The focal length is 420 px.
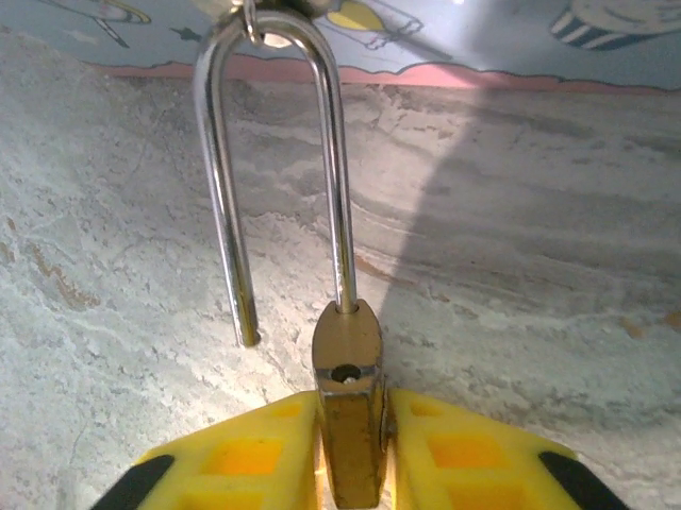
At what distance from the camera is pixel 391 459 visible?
0.090 meters

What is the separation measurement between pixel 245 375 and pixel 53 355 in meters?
0.070

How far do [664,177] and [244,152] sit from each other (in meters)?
0.093

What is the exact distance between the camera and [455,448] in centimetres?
7.1

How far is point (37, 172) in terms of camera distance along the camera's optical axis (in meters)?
0.133

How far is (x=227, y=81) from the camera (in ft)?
0.362

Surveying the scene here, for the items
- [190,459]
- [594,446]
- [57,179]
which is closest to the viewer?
[190,459]

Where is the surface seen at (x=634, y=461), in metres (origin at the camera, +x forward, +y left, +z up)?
(0.081, -0.057, -0.040)

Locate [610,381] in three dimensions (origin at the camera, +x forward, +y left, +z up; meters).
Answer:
(0.082, -0.053, -0.025)

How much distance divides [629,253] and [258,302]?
8.3 cm

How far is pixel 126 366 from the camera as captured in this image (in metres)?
0.122

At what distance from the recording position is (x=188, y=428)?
0.115 metres

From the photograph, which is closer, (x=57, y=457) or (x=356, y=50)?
(x=356, y=50)

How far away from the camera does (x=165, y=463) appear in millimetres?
62

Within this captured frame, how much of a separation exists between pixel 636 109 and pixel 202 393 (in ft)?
0.396

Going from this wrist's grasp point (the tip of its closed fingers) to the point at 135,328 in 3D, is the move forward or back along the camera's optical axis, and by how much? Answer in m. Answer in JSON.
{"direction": "forward", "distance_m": 0.028}

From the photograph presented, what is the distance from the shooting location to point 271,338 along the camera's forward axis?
0.349 feet

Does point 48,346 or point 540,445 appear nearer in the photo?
point 540,445

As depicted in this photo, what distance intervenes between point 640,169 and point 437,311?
0.049m

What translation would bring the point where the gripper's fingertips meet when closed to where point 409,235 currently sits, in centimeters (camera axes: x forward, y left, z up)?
(0.2, -1.3, 4.0)

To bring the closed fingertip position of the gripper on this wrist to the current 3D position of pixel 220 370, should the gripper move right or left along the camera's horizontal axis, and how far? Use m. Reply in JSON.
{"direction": "left", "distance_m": 0.035}

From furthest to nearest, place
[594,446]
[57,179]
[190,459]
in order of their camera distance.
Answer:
[57,179] → [594,446] → [190,459]

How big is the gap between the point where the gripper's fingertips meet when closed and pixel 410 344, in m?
0.020

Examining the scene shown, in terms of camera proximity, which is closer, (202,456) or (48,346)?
(202,456)

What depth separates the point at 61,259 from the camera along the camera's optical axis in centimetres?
13.0

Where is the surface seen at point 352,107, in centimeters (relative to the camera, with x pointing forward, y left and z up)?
(9.9, -0.2, 3.5)
